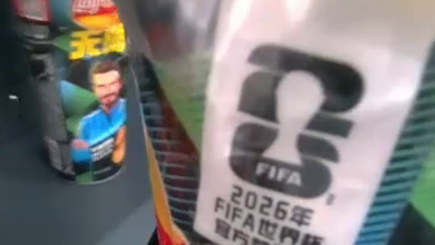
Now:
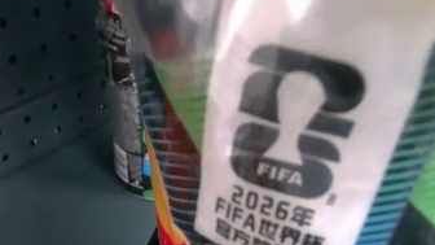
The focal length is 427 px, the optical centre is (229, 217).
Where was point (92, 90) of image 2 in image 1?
[27, 91]
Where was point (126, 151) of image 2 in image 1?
[56, 140]
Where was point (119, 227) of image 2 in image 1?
[55, 209]
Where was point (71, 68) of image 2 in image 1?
[4, 71]
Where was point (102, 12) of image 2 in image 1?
[14, 18]
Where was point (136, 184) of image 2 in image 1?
[68, 171]
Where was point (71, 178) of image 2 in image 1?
[12, 170]
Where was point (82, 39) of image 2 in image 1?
[12, 46]
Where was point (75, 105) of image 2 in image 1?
[12, 105]
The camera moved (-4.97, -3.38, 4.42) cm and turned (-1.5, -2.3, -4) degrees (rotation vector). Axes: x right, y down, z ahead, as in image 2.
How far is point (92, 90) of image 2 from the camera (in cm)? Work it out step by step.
Same point in image 1: (27, 91)
Lens distortion: small
Corrected for the turn = (27, 91) rotated by (1.5, 2.3, 4) degrees = (55, 68)
Parallax in x = 55 - 92 = -37 px
Pixels from centre = 55 - 229 = -174 px
Depth = (focal length · move right - pixels from centre · move ahead) / parallax = (427 · (-4.97) - (-174) · 4.42) / (-37) = (-2122.19 - (-769.08)) / (-37) = -1353.11 / (-37) = 36.6 cm
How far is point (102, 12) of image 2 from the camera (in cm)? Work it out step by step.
Same point in image 1: (14, 18)
Lens distortion: small
Corrected for the turn = (14, 18) rotated by (1.5, 2.3, 4) degrees = (47, -6)
Parallax in x = 47 - 102 = -55 px
Pixels from centre = 47 - 229 = -182 px
Depth = (focal length · move right - pixels from centre · move ahead) / parallax = (427 · (-4.97) - (-182) · 4.42) / (-55) = (-2122.19 - (-804.44)) / (-55) = -1317.75 / (-55) = 24.0 cm
